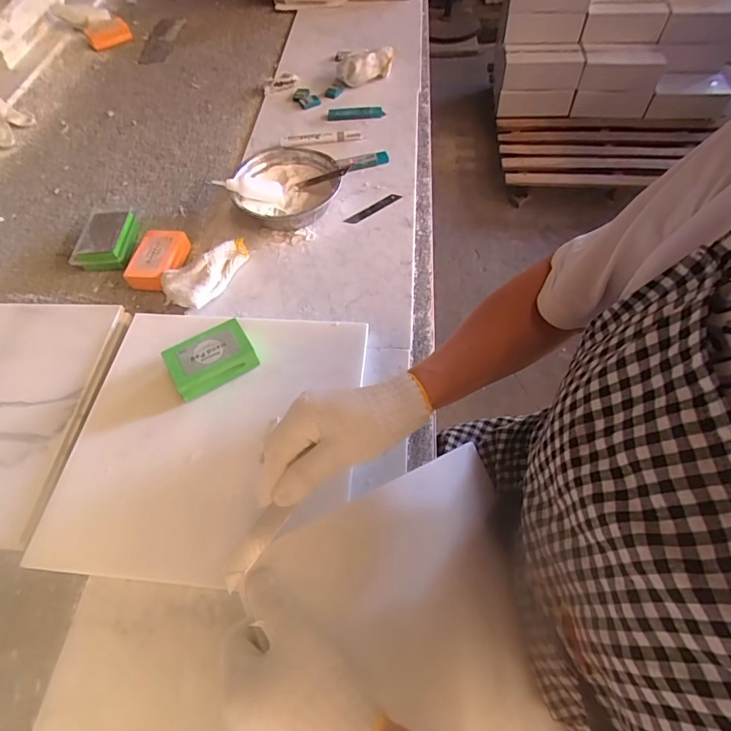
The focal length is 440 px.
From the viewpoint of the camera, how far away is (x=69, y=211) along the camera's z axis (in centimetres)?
73.0

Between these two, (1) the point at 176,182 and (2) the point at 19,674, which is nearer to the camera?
(2) the point at 19,674

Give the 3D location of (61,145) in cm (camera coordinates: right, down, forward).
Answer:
(-56.7, -40.9, 82.6)

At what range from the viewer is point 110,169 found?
0.79 metres

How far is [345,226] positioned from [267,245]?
0.394ft

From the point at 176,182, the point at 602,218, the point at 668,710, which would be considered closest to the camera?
the point at 668,710

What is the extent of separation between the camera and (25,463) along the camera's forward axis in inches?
19.28

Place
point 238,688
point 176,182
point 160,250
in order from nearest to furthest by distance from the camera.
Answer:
point 238,688 → point 160,250 → point 176,182

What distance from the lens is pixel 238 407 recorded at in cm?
49.1

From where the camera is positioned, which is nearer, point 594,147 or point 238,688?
point 238,688

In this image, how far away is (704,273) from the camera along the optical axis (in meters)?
0.24

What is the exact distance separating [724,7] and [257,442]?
2643 millimetres

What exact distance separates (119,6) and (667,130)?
2.03 m

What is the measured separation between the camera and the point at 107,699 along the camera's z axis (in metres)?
0.37

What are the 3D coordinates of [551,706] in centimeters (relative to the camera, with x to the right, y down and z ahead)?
(16.9, 31.0, 40.3)

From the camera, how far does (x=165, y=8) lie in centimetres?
111.1

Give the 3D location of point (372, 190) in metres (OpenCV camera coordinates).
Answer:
(0.011, -0.280, 0.709)

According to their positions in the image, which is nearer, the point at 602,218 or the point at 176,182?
the point at 176,182

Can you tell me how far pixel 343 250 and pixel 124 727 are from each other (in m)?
0.56

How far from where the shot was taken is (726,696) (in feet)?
0.59

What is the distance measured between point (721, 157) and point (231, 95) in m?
0.90

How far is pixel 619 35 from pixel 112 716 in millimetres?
2509

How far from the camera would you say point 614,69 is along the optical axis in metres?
1.84
